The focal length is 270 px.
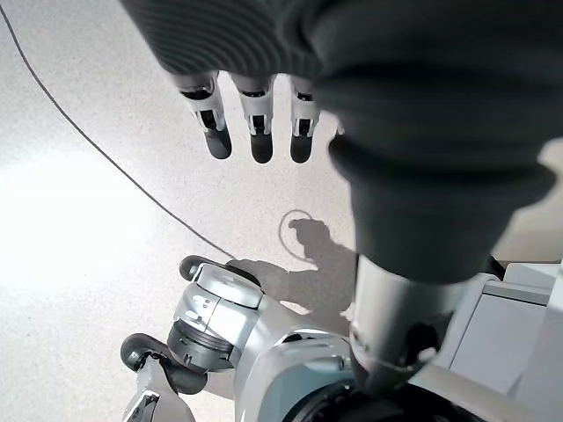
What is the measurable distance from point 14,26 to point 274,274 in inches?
28.97

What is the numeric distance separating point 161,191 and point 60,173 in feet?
0.61

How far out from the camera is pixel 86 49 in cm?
53.8

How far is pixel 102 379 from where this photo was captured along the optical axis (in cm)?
52.2

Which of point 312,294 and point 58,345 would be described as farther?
point 312,294

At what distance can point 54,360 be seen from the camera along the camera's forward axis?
506mm

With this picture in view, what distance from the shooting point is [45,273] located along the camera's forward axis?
1.675 ft

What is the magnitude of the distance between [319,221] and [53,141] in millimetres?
625

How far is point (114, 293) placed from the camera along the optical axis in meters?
0.54

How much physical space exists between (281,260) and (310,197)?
20.1cm

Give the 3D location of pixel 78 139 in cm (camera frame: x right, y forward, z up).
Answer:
(-39.3, 53.8, 18.1)

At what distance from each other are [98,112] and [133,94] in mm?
76

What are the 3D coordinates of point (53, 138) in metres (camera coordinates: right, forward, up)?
(-0.438, 0.532, 0.181)

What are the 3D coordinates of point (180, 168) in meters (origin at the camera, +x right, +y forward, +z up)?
(-0.209, 0.579, 0.135)

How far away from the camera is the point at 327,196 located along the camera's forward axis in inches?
31.17

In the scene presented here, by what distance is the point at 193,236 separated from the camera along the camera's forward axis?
59.5 centimetres

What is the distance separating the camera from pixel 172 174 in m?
0.57

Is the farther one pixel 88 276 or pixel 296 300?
pixel 296 300

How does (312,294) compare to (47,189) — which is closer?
(47,189)

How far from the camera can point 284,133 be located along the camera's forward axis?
76.2cm

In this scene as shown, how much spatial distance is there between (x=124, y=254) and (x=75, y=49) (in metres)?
0.41
